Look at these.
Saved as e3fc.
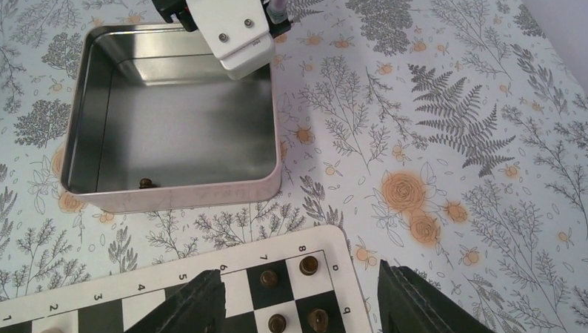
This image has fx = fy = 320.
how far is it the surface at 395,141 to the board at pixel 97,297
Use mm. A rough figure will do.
323 mm
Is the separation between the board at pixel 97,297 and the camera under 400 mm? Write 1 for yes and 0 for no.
1
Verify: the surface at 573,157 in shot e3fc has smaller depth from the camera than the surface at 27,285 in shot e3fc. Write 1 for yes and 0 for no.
0
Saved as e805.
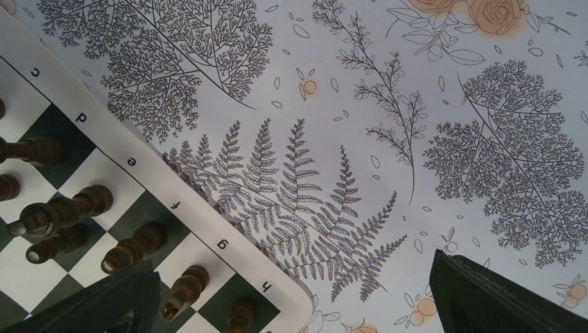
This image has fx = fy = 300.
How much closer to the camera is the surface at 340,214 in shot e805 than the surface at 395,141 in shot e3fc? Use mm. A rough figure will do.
162 mm
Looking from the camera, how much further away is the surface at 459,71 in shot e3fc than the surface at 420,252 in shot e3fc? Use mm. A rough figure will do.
80 mm
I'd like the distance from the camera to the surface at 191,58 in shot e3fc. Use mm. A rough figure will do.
362 mm
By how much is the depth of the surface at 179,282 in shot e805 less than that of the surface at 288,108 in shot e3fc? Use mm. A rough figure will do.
193 mm
